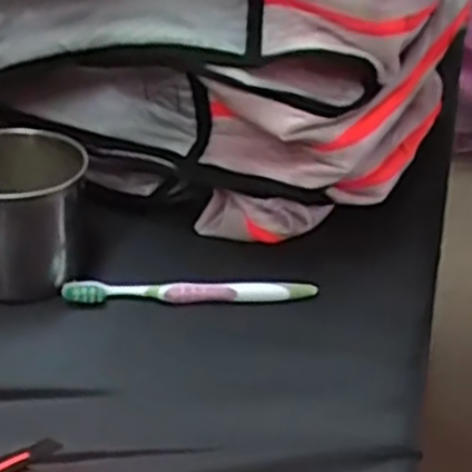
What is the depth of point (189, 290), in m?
0.59
